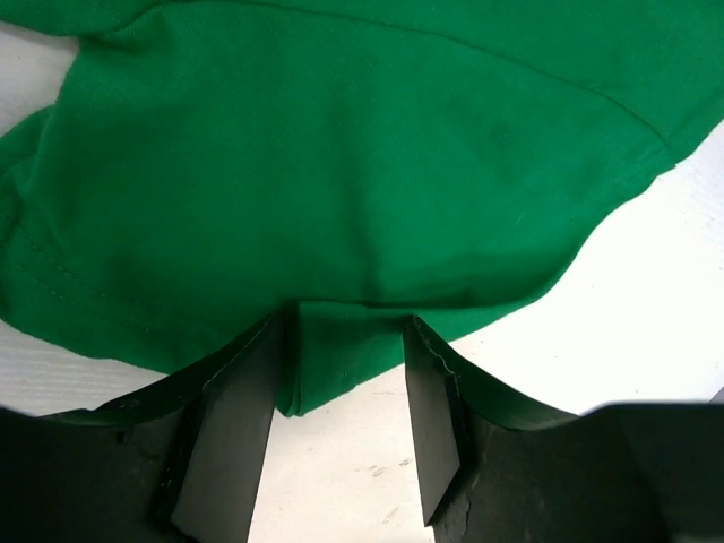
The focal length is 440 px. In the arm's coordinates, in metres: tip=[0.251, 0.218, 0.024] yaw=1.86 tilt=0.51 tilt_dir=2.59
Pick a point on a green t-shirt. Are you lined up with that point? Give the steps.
Green t-shirt: pixel (370, 163)
Spot straight below the gripper: (336, 315)
Gap right in the image ≈ 0.013 m
Gap up in the image ≈ 0.053 m
Image right, in the arm's axes = (cos(yaw), sin(yaw)) = (cos(1.86), sin(1.86)) = (-0.285, 0.958)
Image up, in the arm's axes = (-sin(yaw), cos(yaw)) = (-0.958, -0.285)
Move = gap right × image right + gap up × image up = 0.013 × (-0.285, 0.958) + 0.053 × (-0.958, -0.285) = (-0.054, -0.003) m
Target = tip + move = (0.251, 0.218) + (-0.054, -0.003) = (0.197, 0.215) m
Distance to move = √((-0.054)² + (-0.003)²) = 0.054 m
Lined up (within 0.02 m)? 0.054 ≥ 0.02, so no
